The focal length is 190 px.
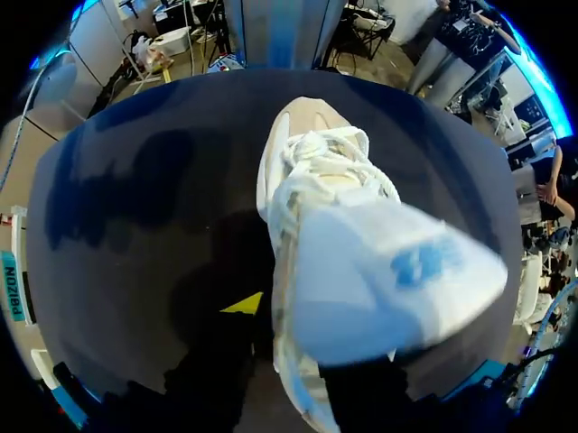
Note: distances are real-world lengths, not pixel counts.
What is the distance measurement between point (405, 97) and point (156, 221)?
0.425 m

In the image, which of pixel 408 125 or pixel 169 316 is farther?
pixel 408 125

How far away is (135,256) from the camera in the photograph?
17.1cm

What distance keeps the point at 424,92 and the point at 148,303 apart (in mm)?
2269

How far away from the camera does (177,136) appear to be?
0.641 ft

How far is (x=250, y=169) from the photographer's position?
0.196 meters

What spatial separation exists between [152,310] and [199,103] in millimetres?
272

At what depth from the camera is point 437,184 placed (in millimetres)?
217

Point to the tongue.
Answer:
(388, 271)

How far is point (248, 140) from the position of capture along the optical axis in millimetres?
201

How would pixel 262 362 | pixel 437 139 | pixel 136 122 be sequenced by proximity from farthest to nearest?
pixel 437 139
pixel 136 122
pixel 262 362

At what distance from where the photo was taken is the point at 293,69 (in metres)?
0.225

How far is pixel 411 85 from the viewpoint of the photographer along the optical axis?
1.015 metres

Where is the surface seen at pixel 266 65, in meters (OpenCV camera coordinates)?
(-0.065, -0.494, 0.455)

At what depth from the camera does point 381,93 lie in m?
0.234

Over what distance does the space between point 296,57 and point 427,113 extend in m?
0.428

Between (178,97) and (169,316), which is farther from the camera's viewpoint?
(178,97)

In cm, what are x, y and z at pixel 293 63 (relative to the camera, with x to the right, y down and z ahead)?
(2.0, -49.7, 45.1)
